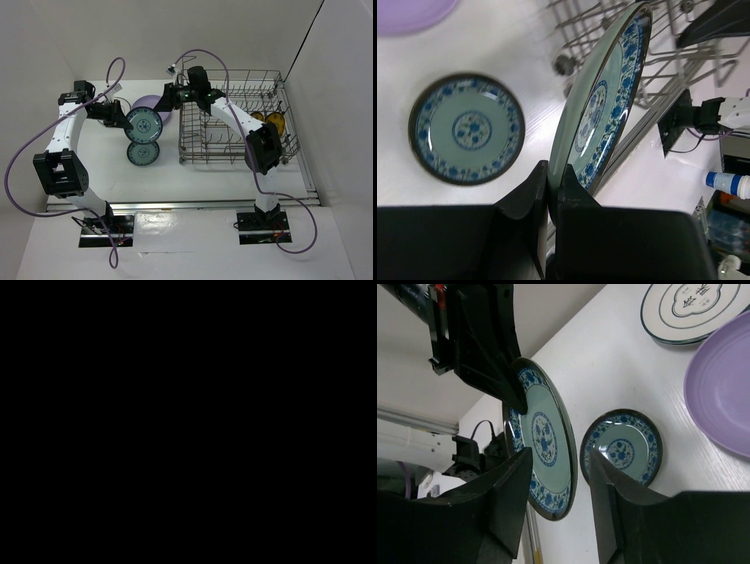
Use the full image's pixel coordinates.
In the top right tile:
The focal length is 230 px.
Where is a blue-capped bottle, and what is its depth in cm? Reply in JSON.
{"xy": [727, 182], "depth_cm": 85.1}
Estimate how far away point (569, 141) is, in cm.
10.5
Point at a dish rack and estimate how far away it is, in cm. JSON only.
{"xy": [662, 55], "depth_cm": 59.4}
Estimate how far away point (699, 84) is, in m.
0.749
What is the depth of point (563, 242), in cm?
3.1
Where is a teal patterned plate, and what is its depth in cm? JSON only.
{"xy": [605, 104], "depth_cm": 20.1}
